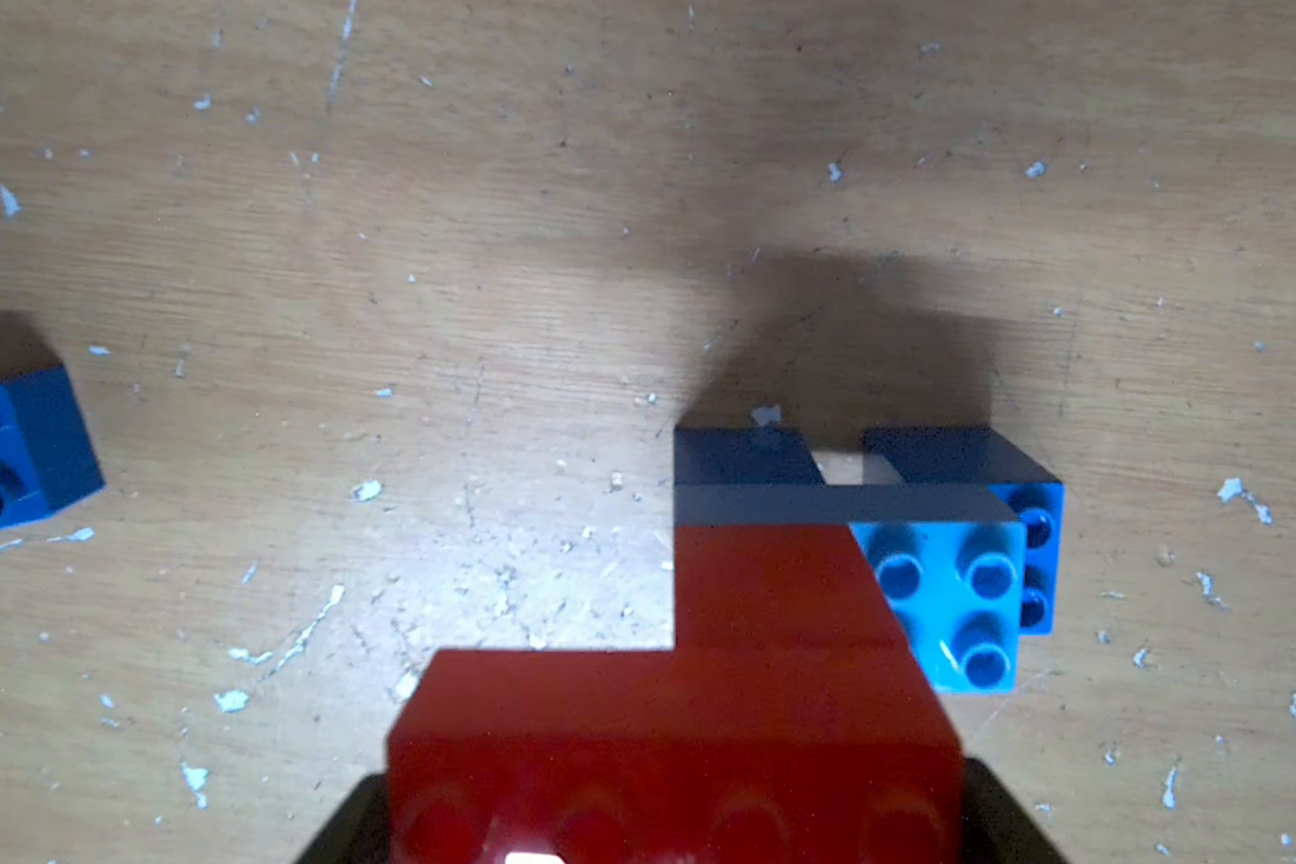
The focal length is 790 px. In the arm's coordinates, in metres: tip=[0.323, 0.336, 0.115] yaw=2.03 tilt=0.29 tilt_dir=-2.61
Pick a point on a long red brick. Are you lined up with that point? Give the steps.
Long red brick: at (676, 759)
Going straight down, the gripper lands at: (651, 813)
Gap right in the picture ≈ 0.002 m
Gap up in the picture ≈ 0.016 m
Picture right, in the arm's axes = (cos(yaw), sin(yaw)) = (cos(2.03), sin(2.03)) = (-0.443, 0.896)
Picture up, in the arm's axes = (-sin(yaw), cos(yaw)) = (-0.896, -0.443)
Move = gap right × picture right + gap up × picture up = 0.002 × (-0.443, 0.896) + 0.016 × (-0.896, -0.443) = (-0.015, -0.005) m
Target = tip + move = (0.323, 0.336) + (-0.015, -0.005) = (0.308, 0.331) m
Distance to move = √((-0.015)² + (-0.005)²) = 0.016 m
Lined up (within 0.02 m)? 0.016 < 0.02, so yes
